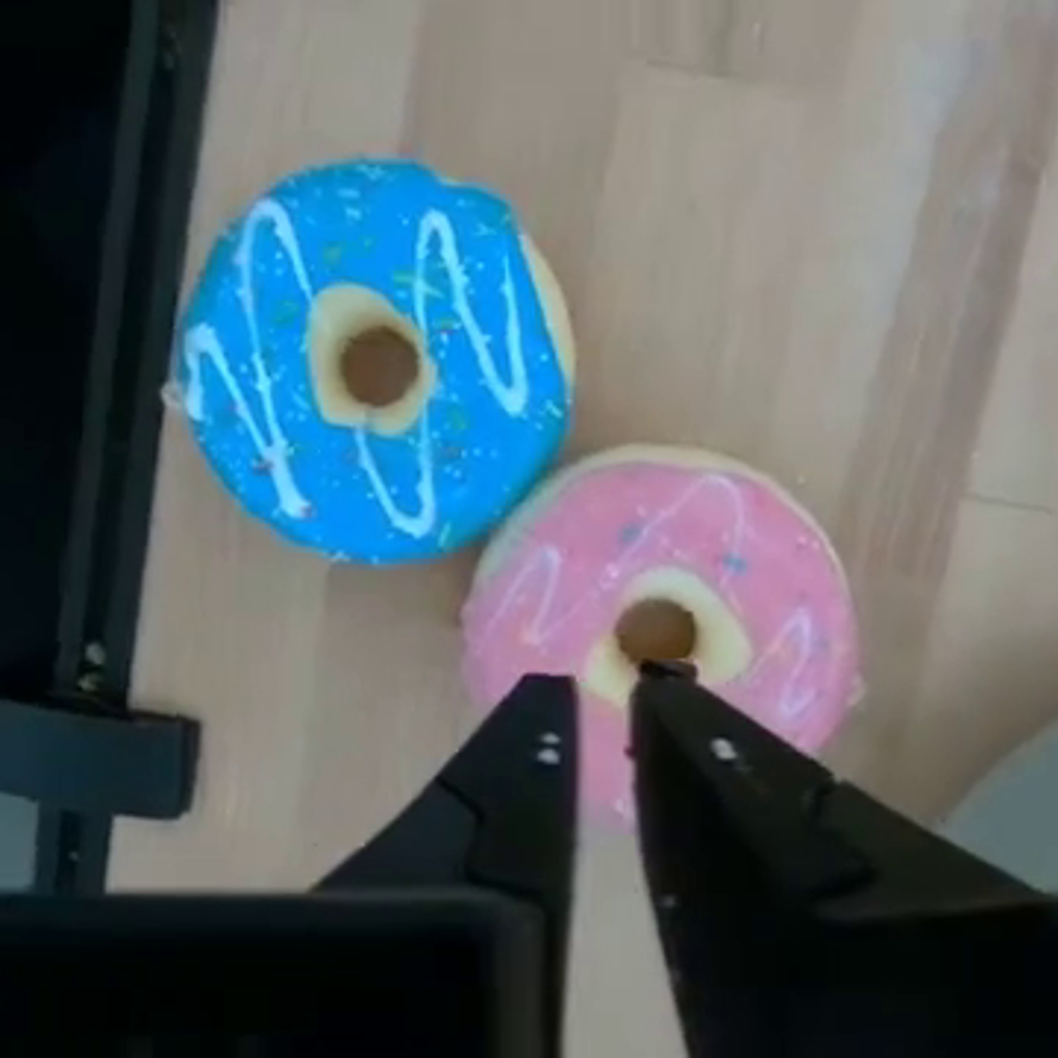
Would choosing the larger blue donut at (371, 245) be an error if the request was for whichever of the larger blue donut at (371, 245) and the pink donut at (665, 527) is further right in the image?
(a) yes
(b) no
(a)
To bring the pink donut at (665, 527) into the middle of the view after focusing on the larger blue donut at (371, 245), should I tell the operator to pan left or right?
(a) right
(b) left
(a)
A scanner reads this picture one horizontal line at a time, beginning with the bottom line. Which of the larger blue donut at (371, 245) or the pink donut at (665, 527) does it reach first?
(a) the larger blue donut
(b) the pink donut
(b)
